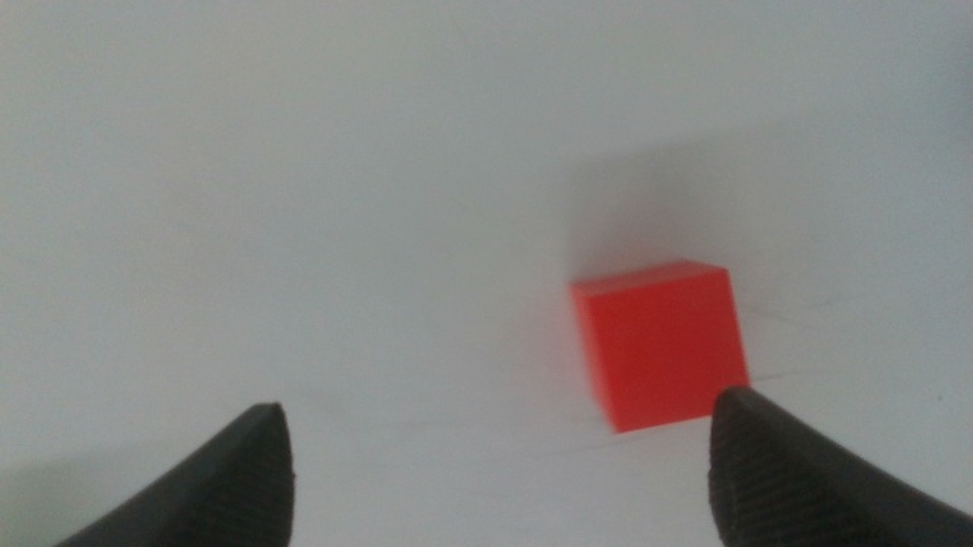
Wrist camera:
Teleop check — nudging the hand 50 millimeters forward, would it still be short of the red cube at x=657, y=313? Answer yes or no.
Yes
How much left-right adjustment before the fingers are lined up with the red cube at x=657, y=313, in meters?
Right 0.053 meters
